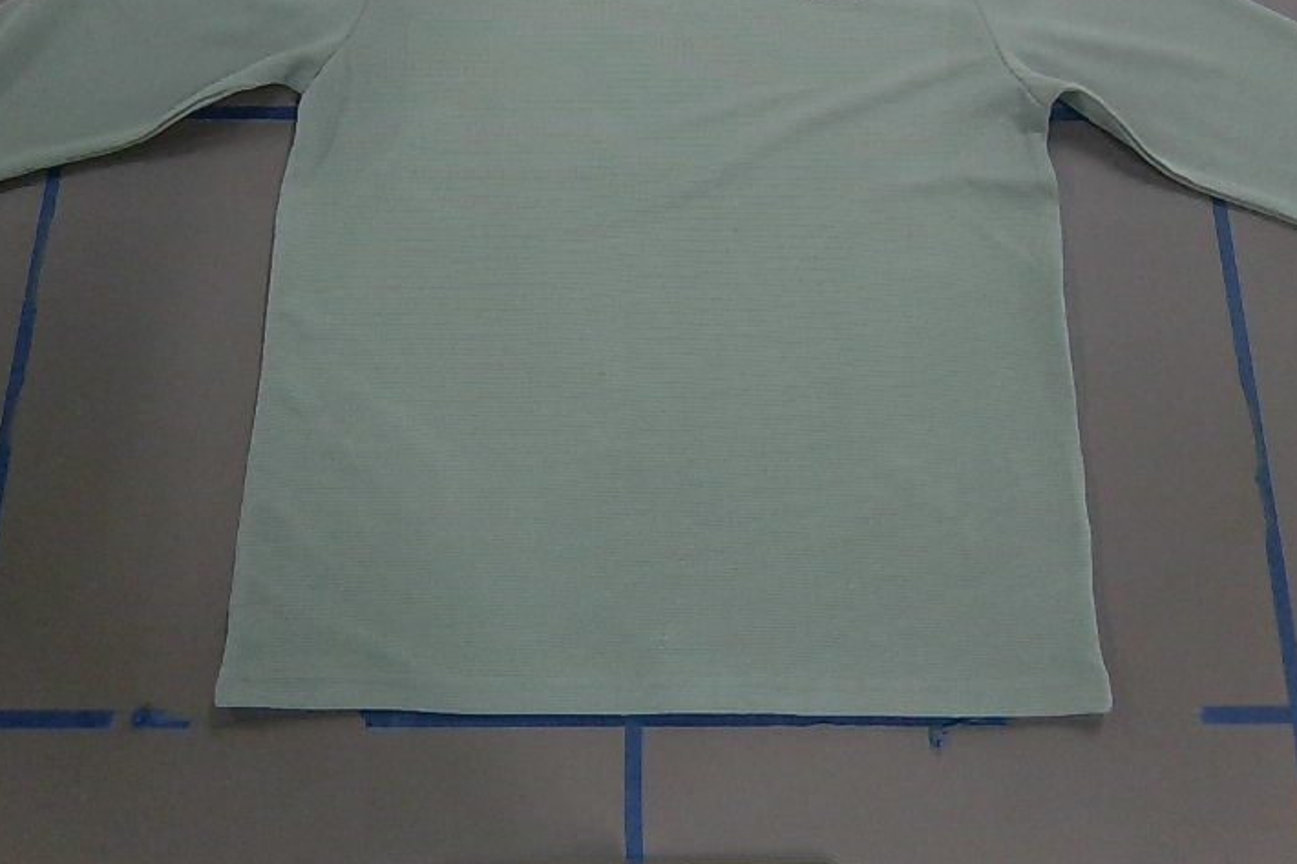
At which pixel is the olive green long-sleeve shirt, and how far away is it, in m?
(664, 307), 0.850 m
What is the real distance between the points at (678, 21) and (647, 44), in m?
0.03
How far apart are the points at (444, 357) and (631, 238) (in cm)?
14.7
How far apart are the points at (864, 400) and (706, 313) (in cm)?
11.8
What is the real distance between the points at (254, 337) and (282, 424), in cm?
6.3
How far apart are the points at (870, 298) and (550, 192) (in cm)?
22.7
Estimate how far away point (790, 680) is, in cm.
76.1
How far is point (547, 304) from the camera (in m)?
0.85
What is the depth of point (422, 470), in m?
0.80
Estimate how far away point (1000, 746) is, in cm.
75.8
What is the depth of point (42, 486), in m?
0.80
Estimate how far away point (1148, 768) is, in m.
0.75
